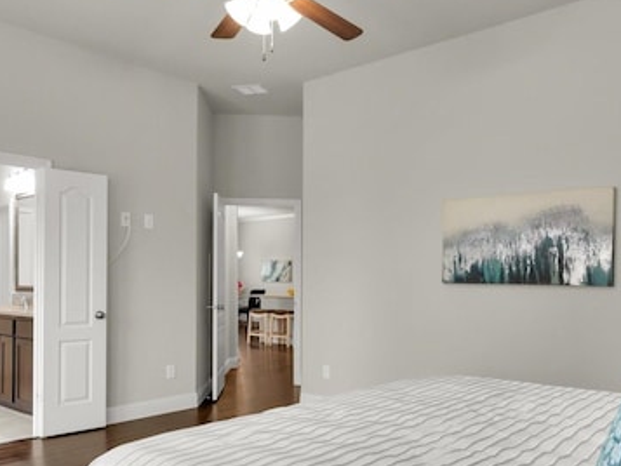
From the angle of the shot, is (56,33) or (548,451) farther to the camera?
(56,33)

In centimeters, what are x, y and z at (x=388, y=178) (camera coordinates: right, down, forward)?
(65, -44, 481)

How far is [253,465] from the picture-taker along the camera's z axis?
144 cm

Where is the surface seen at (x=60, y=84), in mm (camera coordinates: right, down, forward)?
(-1849, -1098, 4830)

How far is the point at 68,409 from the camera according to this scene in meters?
4.60

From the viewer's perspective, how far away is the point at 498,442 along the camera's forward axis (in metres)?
1.63

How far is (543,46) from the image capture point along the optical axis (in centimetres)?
392

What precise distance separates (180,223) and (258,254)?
6.99 metres

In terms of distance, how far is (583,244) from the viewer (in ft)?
11.8

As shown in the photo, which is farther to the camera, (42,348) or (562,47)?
(42,348)

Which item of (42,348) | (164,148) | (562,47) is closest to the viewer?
(562,47)

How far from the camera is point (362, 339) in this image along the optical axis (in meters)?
4.87

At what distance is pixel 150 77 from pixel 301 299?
2345 mm

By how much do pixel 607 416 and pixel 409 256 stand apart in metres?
2.75

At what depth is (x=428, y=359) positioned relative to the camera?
4424 mm

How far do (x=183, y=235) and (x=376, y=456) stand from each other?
14.0ft

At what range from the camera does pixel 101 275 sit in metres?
4.84

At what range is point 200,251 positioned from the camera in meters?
5.97

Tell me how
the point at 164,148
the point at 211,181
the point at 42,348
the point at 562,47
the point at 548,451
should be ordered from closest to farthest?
the point at 548,451
the point at 562,47
the point at 42,348
the point at 164,148
the point at 211,181

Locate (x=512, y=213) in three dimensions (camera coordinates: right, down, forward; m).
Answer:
(1.40, -0.14, 3.97)

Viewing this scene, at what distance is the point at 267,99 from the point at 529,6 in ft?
9.49

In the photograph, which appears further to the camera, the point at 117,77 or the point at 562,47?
the point at 117,77

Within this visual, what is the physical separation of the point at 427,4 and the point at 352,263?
2.11 meters
